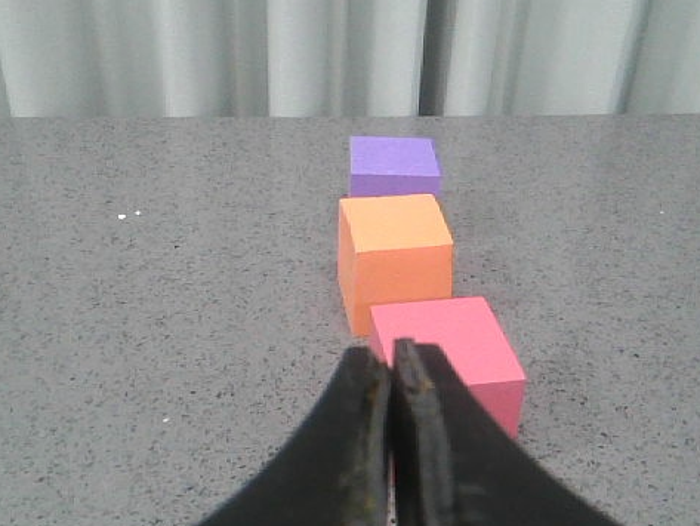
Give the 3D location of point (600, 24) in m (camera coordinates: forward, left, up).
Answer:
(0.683, -0.242, 0.230)

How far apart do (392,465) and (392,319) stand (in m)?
0.246

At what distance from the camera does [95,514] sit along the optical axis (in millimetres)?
333

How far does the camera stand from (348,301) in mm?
442

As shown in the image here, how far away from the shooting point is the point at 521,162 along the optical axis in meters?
0.628

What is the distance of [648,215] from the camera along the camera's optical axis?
0.560 meters

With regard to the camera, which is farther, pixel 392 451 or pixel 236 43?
pixel 236 43

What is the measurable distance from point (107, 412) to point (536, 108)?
53.9 cm

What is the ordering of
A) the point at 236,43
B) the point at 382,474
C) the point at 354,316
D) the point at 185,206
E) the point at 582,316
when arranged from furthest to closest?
1. the point at 236,43
2. the point at 185,206
3. the point at 582,316
4. the point at 354,316
5. the point at 382,474

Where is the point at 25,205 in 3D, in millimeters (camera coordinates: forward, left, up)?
(548, 237, 43)

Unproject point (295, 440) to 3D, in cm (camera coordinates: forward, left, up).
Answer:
(8.5, 0.6, -2.0)

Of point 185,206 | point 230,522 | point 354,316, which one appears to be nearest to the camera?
point 230,522

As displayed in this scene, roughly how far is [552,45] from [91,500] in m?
0.582

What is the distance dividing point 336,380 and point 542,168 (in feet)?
1.819

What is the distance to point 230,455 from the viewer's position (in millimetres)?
361

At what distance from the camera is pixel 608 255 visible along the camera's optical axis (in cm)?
51.2

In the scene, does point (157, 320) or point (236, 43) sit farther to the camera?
point (236, 43)

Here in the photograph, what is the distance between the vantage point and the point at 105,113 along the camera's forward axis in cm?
71.8

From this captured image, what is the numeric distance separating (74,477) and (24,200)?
0.897 feet

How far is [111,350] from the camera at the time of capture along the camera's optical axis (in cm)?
42.1

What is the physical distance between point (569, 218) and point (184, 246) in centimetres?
28.8

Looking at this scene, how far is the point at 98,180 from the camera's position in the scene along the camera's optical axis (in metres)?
0.582
